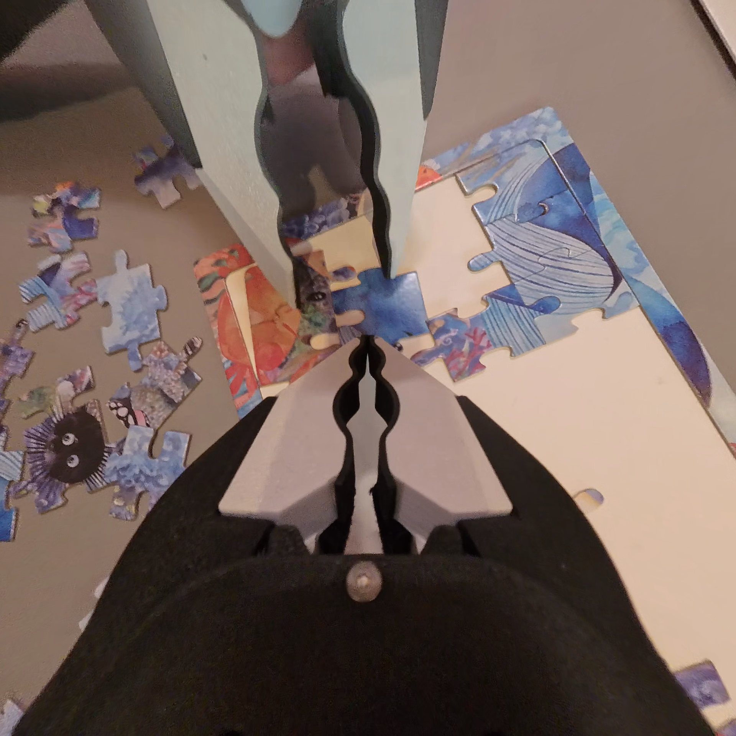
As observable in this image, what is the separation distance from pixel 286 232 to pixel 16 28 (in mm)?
243

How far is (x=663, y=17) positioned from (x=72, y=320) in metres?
0.37

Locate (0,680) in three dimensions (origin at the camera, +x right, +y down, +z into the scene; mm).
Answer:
(-183, 156, 154)

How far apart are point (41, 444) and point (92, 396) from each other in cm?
3.8

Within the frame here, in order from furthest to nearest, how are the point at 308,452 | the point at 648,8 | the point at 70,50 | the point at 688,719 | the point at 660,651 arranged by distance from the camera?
the point at 70,50 > the point at 648,8 > the point at 660,651 > the point at 308,452 > the point at 688,719

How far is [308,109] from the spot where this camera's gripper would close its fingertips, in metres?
0.15

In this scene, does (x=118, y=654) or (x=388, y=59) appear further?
(x=388, y=59)

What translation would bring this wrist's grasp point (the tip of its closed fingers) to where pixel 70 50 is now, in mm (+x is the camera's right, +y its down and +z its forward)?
(-211, -210, 66)

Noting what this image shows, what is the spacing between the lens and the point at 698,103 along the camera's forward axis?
0.16 meters

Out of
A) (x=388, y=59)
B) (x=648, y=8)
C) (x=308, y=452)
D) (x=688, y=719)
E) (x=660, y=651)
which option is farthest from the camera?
(x=648, y=8)

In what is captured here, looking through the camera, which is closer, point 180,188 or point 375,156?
point 375,156

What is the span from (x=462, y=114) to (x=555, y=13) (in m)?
0.08

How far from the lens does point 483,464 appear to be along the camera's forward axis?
74 millimetres

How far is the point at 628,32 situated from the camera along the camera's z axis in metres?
0.17

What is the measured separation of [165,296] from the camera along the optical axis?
178 mm

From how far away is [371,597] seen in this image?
0.05 metres

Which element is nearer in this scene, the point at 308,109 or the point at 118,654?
the point at 118,654

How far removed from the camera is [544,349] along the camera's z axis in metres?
0.15

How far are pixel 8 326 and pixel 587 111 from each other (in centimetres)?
35.6

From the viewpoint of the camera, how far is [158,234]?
18.8cm

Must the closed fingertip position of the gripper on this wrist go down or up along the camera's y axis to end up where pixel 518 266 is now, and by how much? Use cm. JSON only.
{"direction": "up", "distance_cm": 3.6}

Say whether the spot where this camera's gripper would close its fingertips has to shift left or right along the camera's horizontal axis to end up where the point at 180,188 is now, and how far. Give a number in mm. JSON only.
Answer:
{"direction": "left", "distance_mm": 116}

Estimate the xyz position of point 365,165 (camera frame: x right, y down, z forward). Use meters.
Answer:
(-0.001, -0.083, 0.127)

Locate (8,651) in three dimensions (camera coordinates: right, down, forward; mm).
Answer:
(-181, 143, 156)

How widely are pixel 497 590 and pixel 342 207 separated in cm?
18.1

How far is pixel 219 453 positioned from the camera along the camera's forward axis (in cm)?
7.5

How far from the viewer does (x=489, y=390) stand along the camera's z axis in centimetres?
14.9
